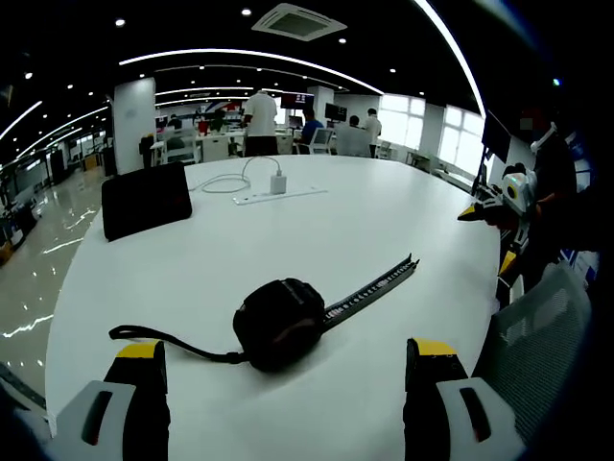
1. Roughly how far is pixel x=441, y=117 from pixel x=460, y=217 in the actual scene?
5.59 metres.
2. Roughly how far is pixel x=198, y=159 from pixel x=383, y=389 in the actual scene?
3.23 metres.
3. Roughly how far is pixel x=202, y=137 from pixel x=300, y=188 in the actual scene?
2.84 metres.
